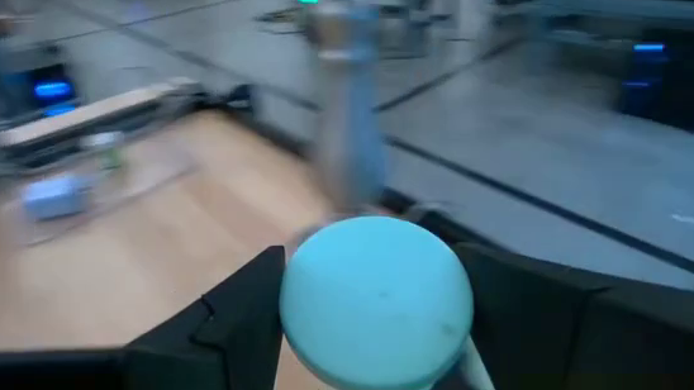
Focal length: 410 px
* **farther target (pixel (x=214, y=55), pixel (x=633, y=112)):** Pixel (x=214, y=55)
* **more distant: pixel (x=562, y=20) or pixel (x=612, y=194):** Pixel (x=562, y=20)
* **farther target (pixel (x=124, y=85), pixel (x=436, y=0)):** Pixel (x=436, y=0)
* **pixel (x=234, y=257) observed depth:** 1.4 ft
